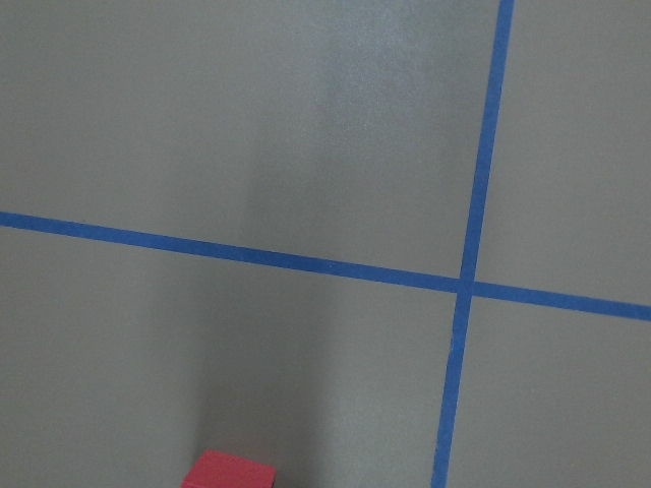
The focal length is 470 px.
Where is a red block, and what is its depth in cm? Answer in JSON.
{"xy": [218, 470], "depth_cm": 33.1}
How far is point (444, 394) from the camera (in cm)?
33.4
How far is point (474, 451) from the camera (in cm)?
33.4
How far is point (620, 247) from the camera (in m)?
0.33
